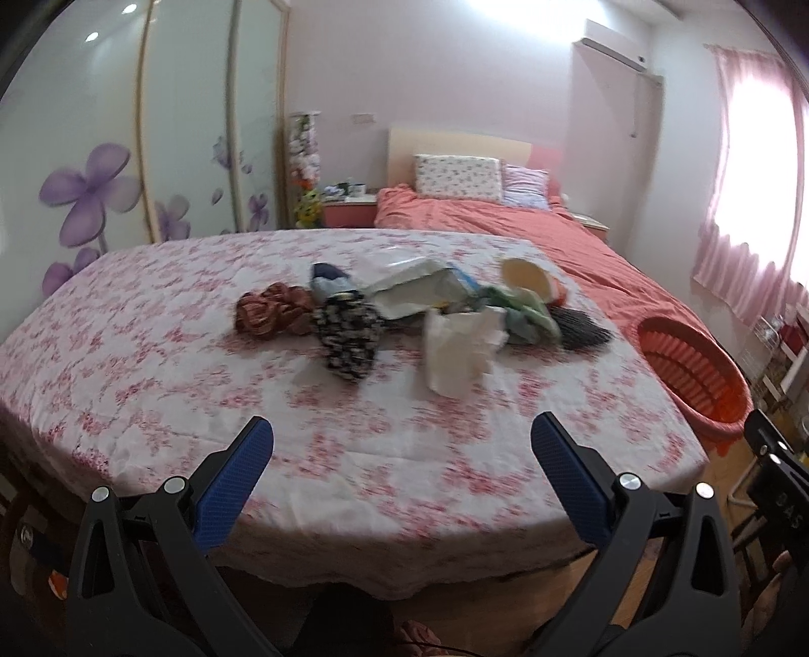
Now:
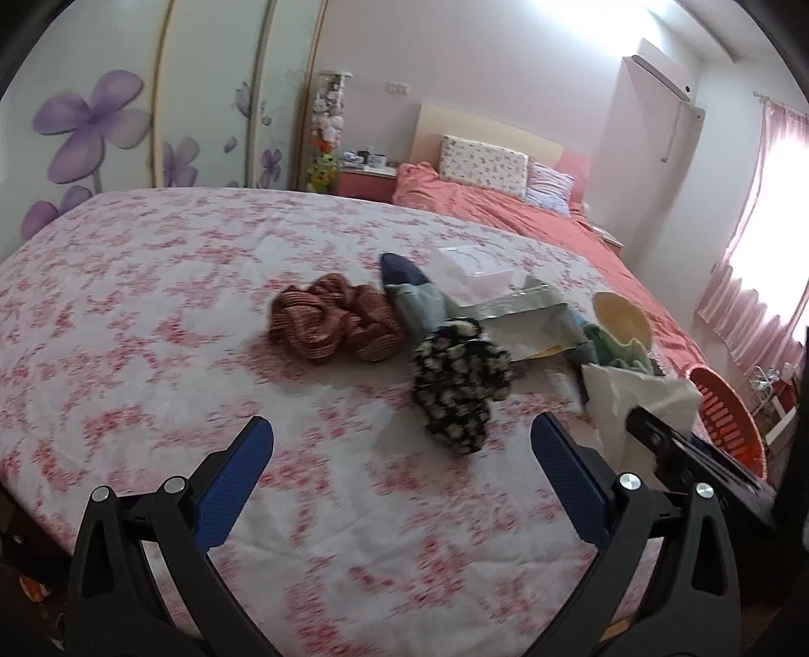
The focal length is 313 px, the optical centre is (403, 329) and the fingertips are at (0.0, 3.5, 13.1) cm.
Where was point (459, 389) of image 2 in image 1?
[336, 334]
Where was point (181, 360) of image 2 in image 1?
[180, 349]
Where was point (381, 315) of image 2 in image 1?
[303, 301]
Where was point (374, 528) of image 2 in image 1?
[282, 427]
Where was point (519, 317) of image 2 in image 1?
[409, 286]
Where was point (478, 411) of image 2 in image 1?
[350, 346]
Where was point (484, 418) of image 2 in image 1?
[356, 351]
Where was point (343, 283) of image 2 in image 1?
[283, 287]
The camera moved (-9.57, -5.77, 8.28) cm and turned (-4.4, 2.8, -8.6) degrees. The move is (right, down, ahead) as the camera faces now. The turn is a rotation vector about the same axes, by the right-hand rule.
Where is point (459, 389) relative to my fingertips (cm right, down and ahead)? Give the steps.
Same point in image 1: (336, 334)
Lens distortion: small
With the camera's turn undone = (336, 334) rotated by (4.4, -2.8, 8.6) degrees = (321, 299)
Disparity in x = 321 − 459 = -138 px
Pixels from centre = 321 − 403 = -82 px
Depth = (focal length × move right − pixels from centre × move ahead) ÷ disparity = (313 × (-9.57) − (-82) × 8.28) ÷ (-138) = (-2995.41 − (-678.96)) ÷ (-138) = -2316.45 ÷ (-138) = 16.8 cm
Right of the camera = (x − centre x) × depth ÷ focal length = (459 − 403) × 16.8 ÷ 313 = 3.0 cm
Down from the camera = (y − centre y) × depth ÷ focal length = (389 − 329) × 16.8 ÷ 313 = 3.2 cm
From the fingertips = (right, down, depth) − fingertips = (3.0, 3.2, 16.8) − (0.0, 3.5, 13.1) = (3.0, -0.3, 3.7) cm
If I closed now, would that point be between the fingertips? no
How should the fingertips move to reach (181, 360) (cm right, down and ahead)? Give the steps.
Same point in image 1: (180, 349)
Lens distortion: too large to triangulate
Depth by eye ≈ 18.1 cm
Right of the camera ≈ -15.8 cm
Down from the camera ≈ 2.2 cm
From the fingertips = (right, down, depth) − fingertips = (-15.8, 2.2, 18.1) − (0.0, 3.5, 13.1) = (-15.8, -1.3, 5.0) cm
If I closed now, would that point be between the fingertips? no
